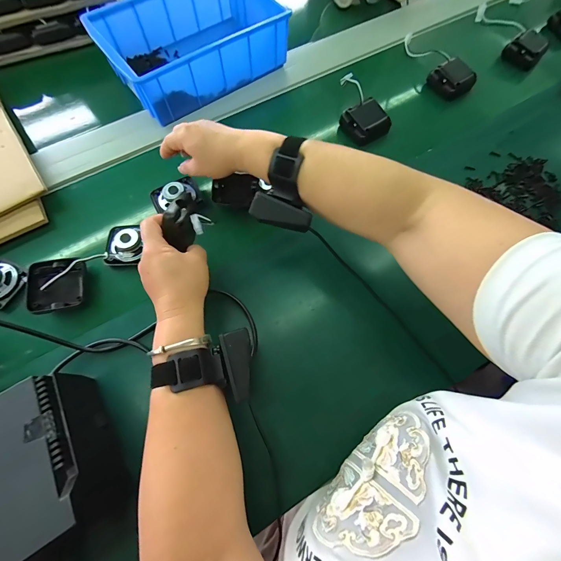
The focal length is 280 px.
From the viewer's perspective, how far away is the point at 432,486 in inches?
7.87

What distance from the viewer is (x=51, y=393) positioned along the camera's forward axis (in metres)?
0.27

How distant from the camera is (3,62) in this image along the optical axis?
53.5 centimetres

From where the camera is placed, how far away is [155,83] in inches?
16.92

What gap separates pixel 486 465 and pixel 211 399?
218mm

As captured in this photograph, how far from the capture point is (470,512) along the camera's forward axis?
7.20 inches

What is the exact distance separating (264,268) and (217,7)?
1.837 feet

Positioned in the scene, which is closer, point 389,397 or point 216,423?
point 216,423

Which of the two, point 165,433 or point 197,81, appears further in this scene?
point 197,81

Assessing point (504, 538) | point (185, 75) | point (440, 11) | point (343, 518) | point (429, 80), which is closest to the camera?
point (504, 538)

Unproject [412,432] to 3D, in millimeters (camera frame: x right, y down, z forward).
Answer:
(114, 131, 244)

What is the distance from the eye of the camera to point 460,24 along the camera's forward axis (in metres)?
0.58

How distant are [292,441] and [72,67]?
89.2 centimetres

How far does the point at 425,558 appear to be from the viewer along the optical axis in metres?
0.18

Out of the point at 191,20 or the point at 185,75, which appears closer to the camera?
the point at 185,75

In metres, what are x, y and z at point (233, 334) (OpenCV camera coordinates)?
(-0.048, 0.055, 0.288)

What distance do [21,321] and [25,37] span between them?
0.54m

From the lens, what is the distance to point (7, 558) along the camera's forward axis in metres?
0.21

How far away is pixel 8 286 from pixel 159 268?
0.27 meters

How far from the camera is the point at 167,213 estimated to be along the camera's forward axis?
305mm

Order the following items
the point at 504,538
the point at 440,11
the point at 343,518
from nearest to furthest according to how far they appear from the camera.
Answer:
the point at 504,538, the point at 343,518, the point at 440,11

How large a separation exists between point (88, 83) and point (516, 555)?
100.2 centimetres

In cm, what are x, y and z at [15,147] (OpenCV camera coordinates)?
(-41.5, -20.8, 44.1)
